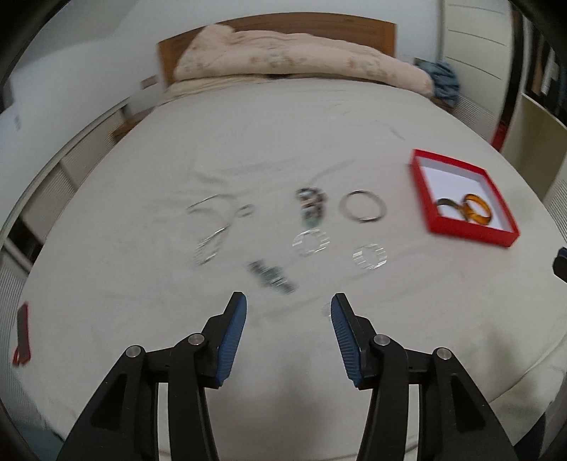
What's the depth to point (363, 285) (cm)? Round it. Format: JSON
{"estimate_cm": 24}
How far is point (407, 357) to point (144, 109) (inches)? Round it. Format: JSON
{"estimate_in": 85}
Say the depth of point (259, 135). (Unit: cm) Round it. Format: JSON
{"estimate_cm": 50}
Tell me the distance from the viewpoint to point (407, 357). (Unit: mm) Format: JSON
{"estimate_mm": 63}
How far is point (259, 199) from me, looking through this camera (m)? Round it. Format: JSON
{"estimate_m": 0.34}
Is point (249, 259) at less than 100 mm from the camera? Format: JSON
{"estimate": false}
